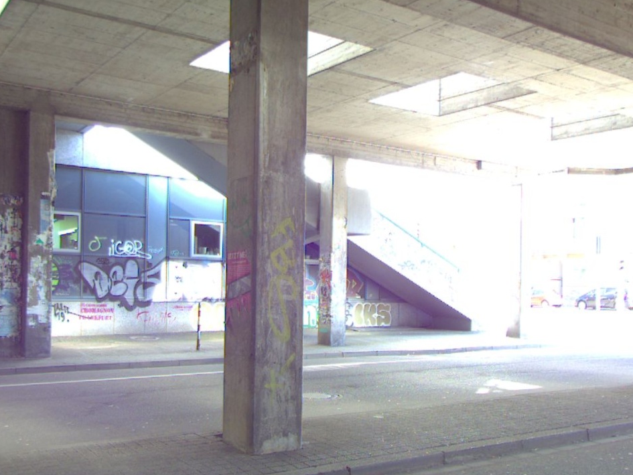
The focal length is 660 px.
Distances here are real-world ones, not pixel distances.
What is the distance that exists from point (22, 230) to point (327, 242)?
712cm

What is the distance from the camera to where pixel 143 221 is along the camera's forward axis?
17.0 metres

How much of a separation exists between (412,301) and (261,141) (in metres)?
17.8

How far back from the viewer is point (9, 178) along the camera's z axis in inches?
466

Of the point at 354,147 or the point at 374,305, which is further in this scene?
the point at 374,305

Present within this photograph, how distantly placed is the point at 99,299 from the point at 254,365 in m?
12.2

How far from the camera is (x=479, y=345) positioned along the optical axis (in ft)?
56.4

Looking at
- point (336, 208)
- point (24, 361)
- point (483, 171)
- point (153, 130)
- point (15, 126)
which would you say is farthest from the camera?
point (483, 171)

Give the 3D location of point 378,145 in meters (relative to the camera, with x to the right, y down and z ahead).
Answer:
(1.53, -2.23, 17.12)

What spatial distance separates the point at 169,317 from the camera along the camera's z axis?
1736 centimetres

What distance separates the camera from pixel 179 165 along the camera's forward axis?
16954 millimetres

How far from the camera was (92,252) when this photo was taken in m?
16.1

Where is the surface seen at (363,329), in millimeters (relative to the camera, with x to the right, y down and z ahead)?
(1294, 2521, 18870)

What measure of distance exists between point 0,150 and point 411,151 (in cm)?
1030

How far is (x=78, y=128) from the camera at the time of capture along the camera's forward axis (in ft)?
52.5

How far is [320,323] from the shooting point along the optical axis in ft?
52.8

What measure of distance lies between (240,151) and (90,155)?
473 inches

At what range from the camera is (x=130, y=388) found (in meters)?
8.70

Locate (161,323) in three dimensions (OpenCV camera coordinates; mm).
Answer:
(-4163, 2210, 17177)

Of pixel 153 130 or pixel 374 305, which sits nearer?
pixel 153 130

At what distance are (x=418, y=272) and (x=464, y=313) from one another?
2467 millimetres

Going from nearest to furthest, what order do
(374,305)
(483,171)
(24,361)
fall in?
(24,361) < (483,171) < (374,305)

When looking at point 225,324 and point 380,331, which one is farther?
point 380,331
